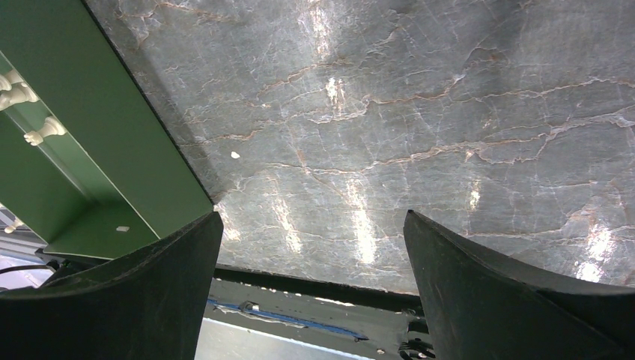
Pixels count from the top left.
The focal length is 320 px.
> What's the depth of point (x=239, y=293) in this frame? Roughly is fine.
0.40 m
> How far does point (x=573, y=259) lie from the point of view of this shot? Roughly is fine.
0.20 m
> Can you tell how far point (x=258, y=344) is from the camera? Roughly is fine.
0.49 m
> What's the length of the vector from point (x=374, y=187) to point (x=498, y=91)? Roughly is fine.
0.09 m
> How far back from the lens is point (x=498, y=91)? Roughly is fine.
0.15 m
